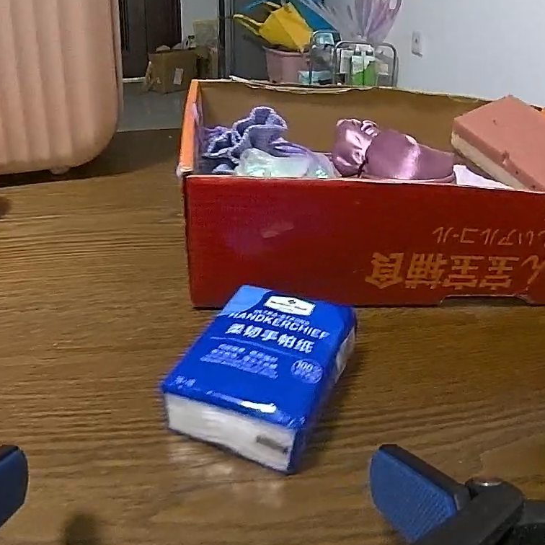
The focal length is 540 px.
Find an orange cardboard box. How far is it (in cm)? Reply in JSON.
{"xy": [357, 243], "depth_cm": 24.1}
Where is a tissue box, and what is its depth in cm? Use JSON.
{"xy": [249, 389], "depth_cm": 18.3}
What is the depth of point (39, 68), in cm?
35.9
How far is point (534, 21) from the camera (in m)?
0.95
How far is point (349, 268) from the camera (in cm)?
24.9
